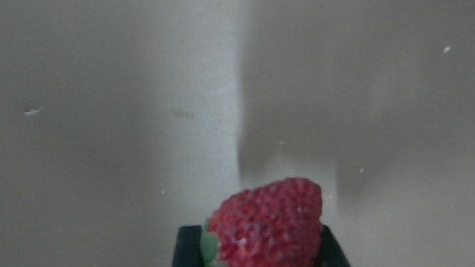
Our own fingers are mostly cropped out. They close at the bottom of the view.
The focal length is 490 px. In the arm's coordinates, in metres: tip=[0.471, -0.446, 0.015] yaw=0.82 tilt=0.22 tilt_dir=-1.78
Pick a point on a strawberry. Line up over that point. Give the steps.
Strawberry: pixel (266, 239)
Going straight down, the gripper lands at: (254, 256)
Offset right in the picture ~ 0.006 m
Offset up in the picture ~ 0.020 m
Picture right, in the arm's axes = (cos(yaw), sin(yaw)) = (cos(0.82), sin(0.82)) = (0.682, 0.731)
Picture up, in the arm's axes = (-sin(yaw), cos(yaw)) = (-0.731, 0.682)
Move = offset right * picture right + offset up * picture up = 0.006 * (0.682, 0.731) + 0.020 * (-0.731, 0.682) = (-0.011, 0.018) m
Goal = tip + move = (0.471, -0.446) + (-0.011, 0.018) = (0.460, -0.428) m
Distance to move = sqrt((-0.011)**2 + 0.018**2) = 0.021 m
Already lined up (within 0.02 m)? 0.021 >= 0.02, so no
